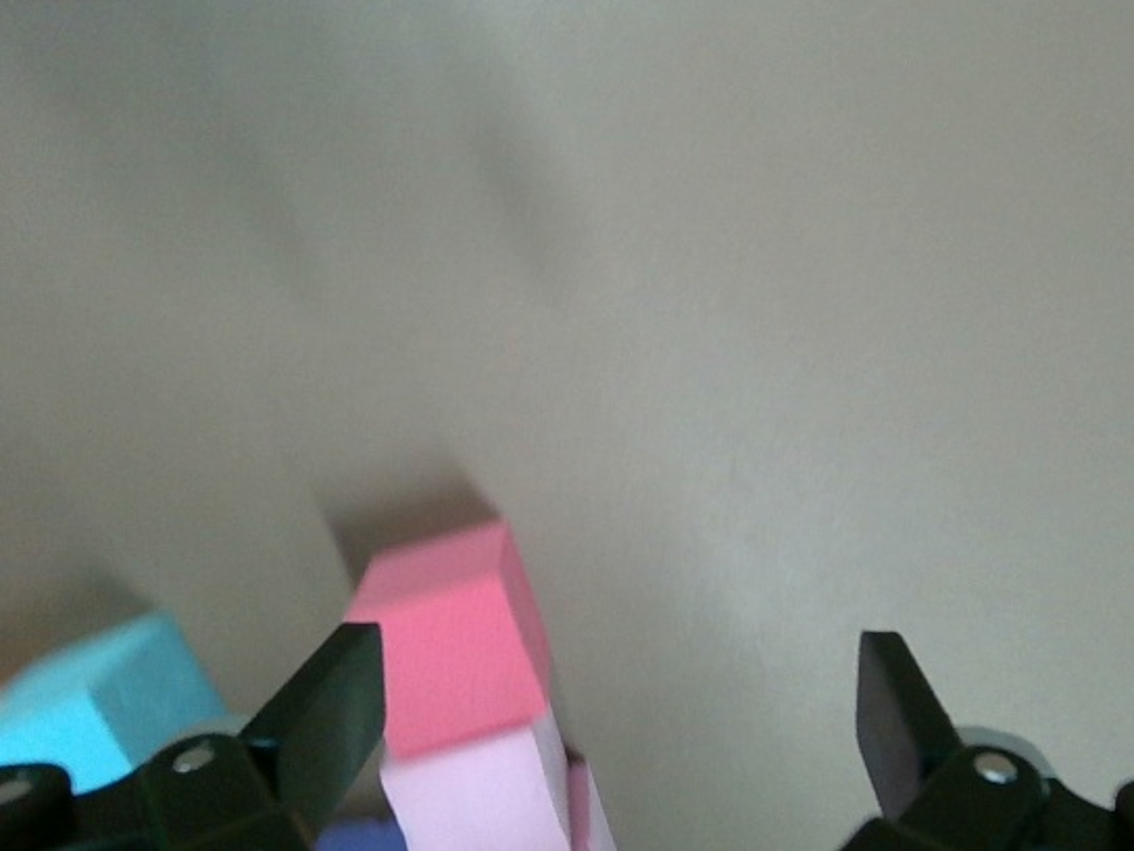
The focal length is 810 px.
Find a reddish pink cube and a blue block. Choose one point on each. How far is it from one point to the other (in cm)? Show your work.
Reddish pink cube: pixel (451, 601), depth ≈ 28.6 cm
Blue block: pixel (109, 699), depth ≈ 28.5 cm
Offset in the image plane ≈ 12.7 cm
Depth offset = 28.6 − 28.5 = 0.1 cm
Distance = √(offset in the image plane² + depth offset²) = √(12.7² + 0.1²) = 12.7 cm
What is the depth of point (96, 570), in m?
0.327
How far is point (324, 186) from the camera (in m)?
0.315
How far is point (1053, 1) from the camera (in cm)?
34.4
